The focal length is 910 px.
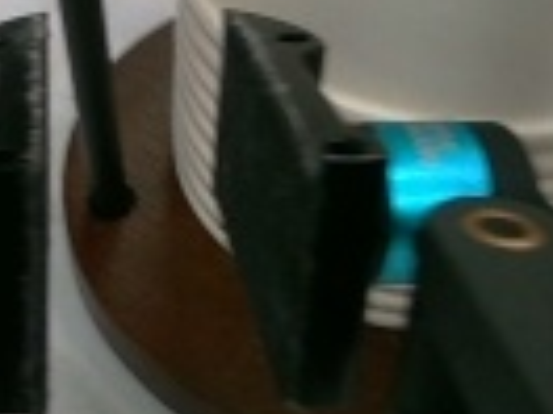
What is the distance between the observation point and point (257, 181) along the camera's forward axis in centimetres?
9.7

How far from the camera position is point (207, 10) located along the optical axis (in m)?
0.123

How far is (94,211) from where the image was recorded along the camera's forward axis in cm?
15.5

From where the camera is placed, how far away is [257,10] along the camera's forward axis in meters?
0.112

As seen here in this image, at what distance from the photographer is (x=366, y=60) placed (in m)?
0.108

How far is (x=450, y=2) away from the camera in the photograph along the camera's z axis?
10.9 centimetres

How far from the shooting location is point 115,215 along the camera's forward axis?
154mm

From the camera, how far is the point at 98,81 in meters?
0.131

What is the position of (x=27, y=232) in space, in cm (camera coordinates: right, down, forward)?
(-2.2, 0.2, 7.8)

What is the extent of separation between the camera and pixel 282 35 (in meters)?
0.102

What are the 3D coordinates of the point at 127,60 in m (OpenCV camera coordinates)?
(-0.029, -0.029, 0.179)

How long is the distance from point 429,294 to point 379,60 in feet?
0.125

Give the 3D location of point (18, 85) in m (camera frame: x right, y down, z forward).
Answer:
(-0.025, -0.012, 0.086)
